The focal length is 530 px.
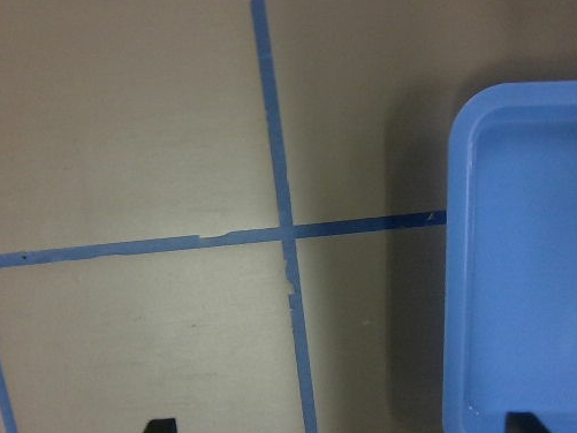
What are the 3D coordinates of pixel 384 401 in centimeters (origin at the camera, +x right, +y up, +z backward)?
(7.3, -14.1, -40.2)

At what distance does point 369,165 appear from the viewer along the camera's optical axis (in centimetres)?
37.0

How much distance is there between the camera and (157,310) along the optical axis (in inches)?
15.69

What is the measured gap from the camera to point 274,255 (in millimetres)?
386

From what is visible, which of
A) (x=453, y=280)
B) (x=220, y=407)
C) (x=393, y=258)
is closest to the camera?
(x=453, y=280)

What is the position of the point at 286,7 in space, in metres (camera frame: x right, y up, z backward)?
(-0.001, 0.137, -0.355)

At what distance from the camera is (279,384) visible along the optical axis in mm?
405

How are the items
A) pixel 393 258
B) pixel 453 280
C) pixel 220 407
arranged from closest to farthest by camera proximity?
pixel 453 280 → pixel 393 258 → pixel 220 407

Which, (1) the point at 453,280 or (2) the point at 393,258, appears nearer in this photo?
(1) the point at 453,280

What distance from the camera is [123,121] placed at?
1.227ft

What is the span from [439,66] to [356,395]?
0.246m

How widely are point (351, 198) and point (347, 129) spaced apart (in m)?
0.048

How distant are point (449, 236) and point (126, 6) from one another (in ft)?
0.857

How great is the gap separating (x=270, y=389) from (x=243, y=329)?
5.2 centimetres

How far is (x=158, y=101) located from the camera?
37.0cm

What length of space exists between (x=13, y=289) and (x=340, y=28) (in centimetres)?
30.3

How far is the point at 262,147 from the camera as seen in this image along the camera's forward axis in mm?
372

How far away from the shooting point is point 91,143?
37.8 centimetres

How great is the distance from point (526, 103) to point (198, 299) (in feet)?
0.849

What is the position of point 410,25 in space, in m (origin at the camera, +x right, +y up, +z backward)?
(0.080, 0.124, -0.352)

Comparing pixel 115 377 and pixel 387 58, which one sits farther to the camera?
pixel 115 377

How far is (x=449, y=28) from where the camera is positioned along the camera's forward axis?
0.351 metres

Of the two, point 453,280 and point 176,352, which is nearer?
point 453,280
